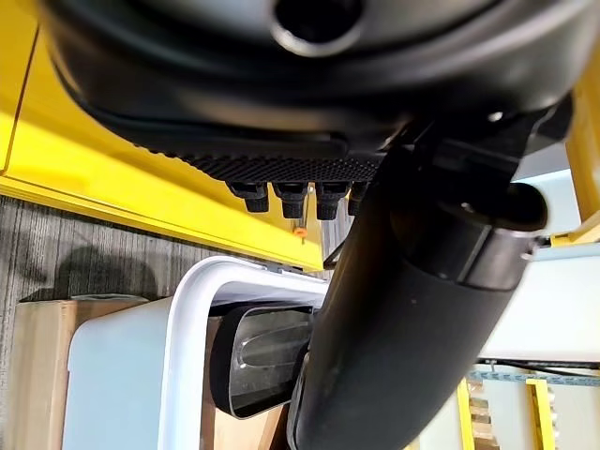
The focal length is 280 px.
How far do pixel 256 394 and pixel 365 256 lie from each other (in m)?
0.381

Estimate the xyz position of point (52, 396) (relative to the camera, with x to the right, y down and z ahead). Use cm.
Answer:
(-37.8, 23.4, 40.4)

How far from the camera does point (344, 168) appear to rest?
3.73 inches

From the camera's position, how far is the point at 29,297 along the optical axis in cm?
50.8

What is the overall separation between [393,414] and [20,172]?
517mm

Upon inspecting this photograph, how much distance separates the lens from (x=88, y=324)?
417mm

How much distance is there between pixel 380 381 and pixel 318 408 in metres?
0.020

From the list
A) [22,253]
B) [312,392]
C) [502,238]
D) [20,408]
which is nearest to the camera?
[502,238]

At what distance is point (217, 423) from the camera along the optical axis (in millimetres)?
343

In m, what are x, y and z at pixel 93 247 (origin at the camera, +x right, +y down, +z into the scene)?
(-0.472, 0.026, 0.607)

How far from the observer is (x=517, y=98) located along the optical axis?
0.048 metres

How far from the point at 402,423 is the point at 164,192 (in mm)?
576

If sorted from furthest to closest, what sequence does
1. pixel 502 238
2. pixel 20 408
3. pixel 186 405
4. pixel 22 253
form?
pixel 22 253
pixel 20 408
pixel 186 405
pixel 502 238

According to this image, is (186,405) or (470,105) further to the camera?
(186,405)

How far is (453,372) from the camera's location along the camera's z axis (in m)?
0.060

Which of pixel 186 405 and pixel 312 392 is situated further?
pixel 186 405

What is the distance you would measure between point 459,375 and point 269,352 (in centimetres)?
36.1

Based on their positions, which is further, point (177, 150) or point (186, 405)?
point (186, 405)

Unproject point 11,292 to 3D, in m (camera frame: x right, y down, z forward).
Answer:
(-0.527, 0.100, 0.486)

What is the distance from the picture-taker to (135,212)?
19.39 inches

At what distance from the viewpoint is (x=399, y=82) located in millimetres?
46

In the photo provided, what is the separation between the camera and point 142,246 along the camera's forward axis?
2.291 feet

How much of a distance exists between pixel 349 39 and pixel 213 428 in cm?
41.9
